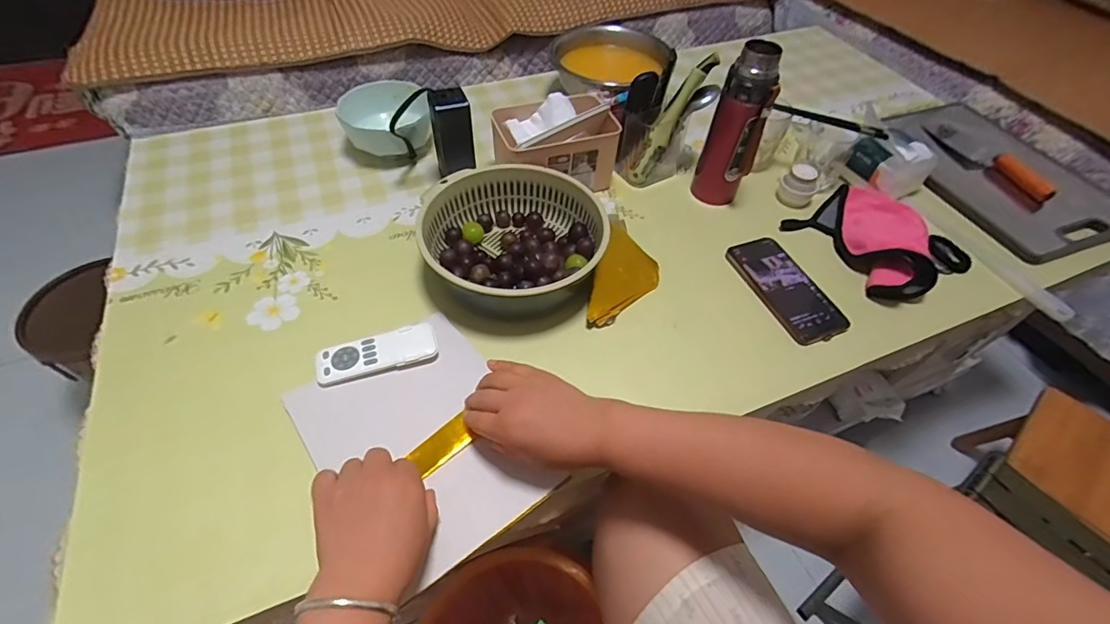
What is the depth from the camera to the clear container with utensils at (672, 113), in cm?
74.0
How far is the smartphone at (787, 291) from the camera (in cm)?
63.2
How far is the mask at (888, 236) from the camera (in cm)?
67.6
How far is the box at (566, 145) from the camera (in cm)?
72.5
